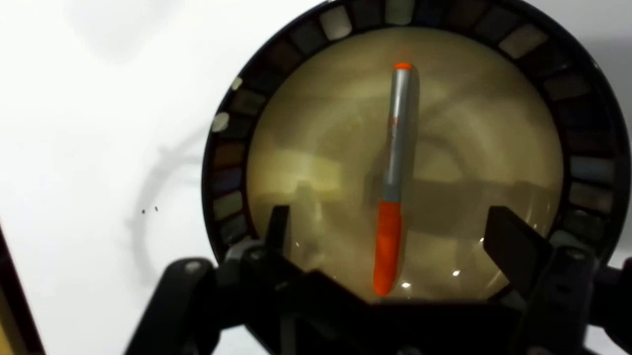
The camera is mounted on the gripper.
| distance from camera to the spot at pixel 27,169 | 9.7 inches |
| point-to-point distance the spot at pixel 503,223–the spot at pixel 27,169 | 11.5 inches |
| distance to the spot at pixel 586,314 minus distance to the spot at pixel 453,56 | -4.0 inches |
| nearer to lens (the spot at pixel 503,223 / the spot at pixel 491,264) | the spot at pixel 503,223 |
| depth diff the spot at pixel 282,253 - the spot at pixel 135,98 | -3.9 inches |
